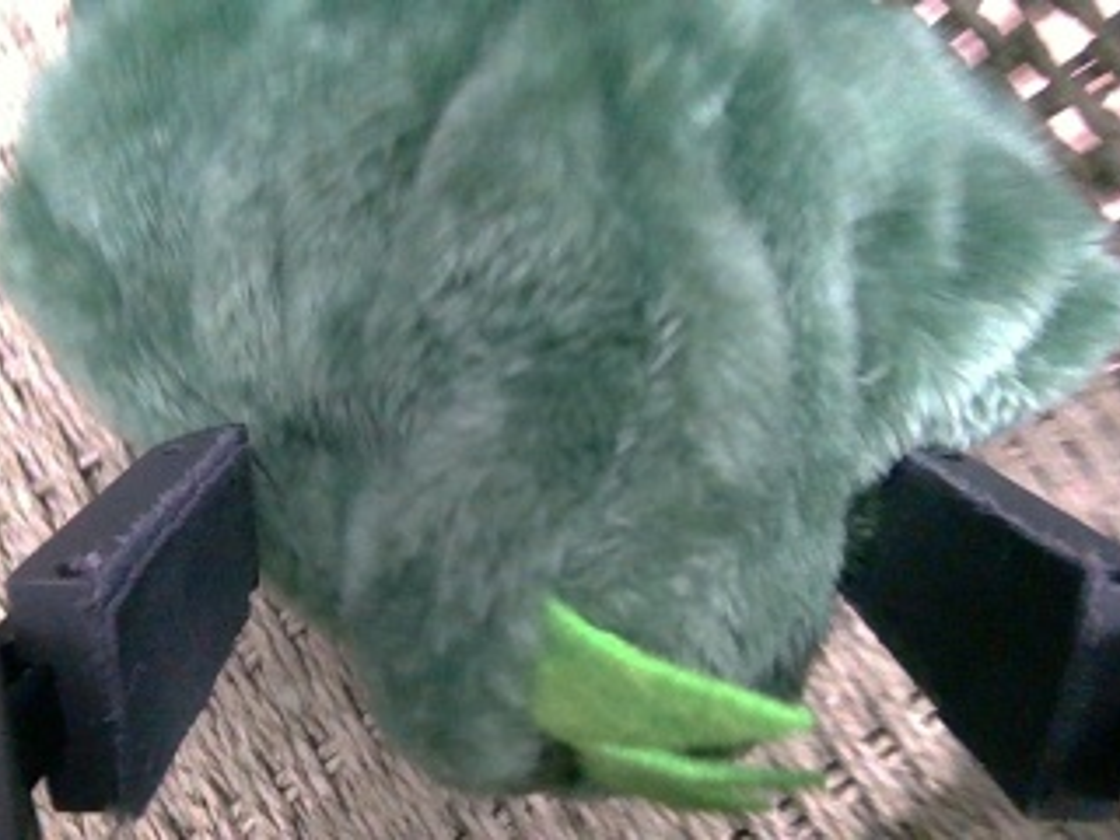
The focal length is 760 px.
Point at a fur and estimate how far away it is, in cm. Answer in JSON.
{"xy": [561, 334], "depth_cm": 8.6}
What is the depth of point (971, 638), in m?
0.076
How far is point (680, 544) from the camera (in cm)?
8.3
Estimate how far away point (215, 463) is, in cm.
8.7
